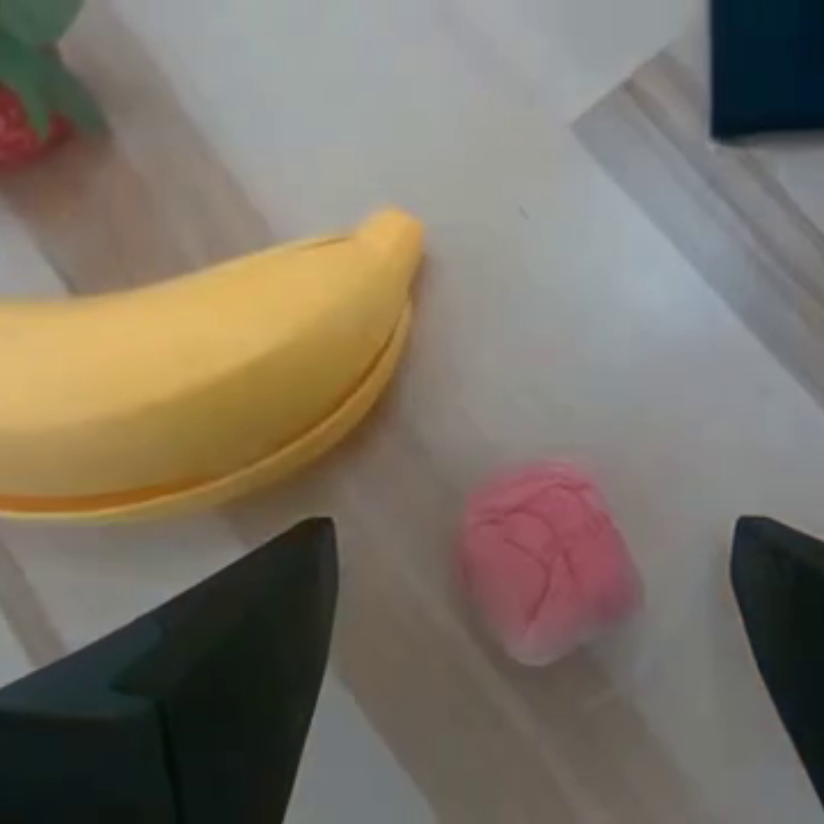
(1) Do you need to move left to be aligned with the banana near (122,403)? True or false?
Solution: True
